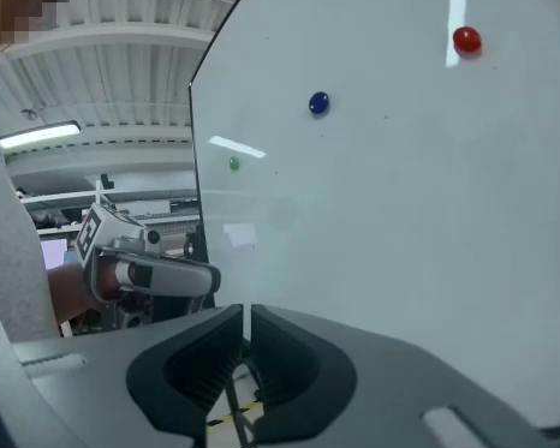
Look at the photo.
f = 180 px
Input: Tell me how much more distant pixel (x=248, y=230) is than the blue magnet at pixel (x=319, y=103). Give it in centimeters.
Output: 14.8 cm, approximately.
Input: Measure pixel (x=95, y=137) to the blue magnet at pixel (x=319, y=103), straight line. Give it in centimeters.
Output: roughly 310.8 cm
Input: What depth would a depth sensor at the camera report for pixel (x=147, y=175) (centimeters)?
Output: It's 333.9 cm away.
